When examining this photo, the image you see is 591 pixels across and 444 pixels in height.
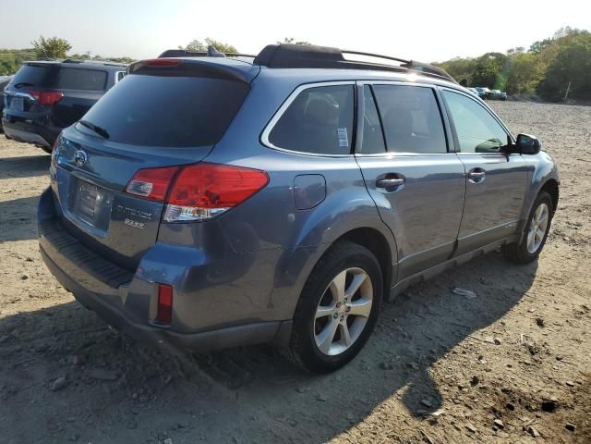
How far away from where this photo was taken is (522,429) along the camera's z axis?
2.59 meters

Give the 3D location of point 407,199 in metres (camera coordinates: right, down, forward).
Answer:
(0.71, -0.14, 3.10)

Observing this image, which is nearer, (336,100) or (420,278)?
(336,100)

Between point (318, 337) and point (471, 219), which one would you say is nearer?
point (318, 337)

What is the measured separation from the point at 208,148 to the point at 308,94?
709 mm

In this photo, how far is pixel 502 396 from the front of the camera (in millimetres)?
2852

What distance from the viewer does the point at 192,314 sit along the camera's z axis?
2.20 m

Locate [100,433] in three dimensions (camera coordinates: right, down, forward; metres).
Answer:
(-0.94, 1.01, 2.34)

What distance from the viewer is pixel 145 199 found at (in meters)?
2.26

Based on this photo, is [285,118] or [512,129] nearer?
[285,118]

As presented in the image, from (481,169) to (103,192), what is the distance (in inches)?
109

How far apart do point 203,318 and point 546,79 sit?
67.2 m

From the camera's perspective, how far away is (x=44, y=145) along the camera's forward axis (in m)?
7.92

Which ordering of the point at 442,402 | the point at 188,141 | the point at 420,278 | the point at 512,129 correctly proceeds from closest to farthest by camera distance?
the point at 188,141 → the point at 442,402 → the point at 420,278 → the point at 512,129

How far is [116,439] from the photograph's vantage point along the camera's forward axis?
7.59 feet

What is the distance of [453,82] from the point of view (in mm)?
3965

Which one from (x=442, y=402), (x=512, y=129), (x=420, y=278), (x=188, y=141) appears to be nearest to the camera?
(x=188, y=141)

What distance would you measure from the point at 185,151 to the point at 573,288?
3.85 m

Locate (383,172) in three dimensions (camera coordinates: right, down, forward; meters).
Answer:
(0.53, -0.30, 2.93)

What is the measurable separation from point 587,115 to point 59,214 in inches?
1250

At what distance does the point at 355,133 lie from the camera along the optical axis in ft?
9.45

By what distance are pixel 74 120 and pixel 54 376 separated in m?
6.37

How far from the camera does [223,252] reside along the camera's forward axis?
2191 mm
